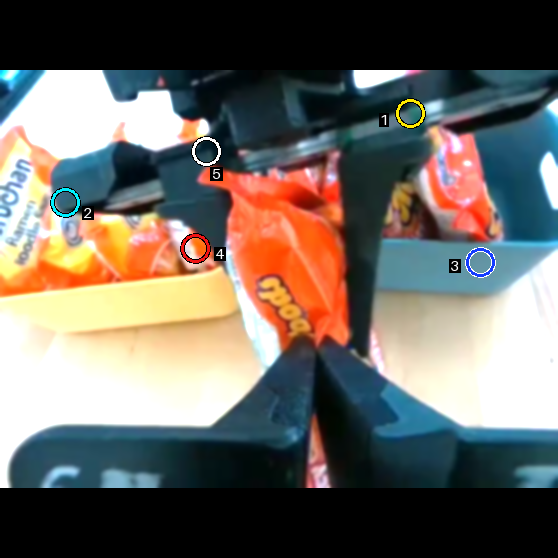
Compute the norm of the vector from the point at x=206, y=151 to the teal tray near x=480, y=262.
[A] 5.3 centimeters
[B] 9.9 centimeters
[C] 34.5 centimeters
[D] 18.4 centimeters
[D] 18.4 centimeters

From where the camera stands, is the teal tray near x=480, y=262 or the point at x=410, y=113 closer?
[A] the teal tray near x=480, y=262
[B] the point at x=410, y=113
[B] the point at x=410, y=113

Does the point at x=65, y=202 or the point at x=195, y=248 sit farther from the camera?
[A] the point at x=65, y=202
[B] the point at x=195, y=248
[B] the point at x=195, y=248

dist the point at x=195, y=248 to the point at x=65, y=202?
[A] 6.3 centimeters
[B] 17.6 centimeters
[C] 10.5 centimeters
[C] 10.5 centimeters

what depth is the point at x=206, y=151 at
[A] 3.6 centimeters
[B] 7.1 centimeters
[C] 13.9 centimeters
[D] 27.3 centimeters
[C] 13.9 centimeters

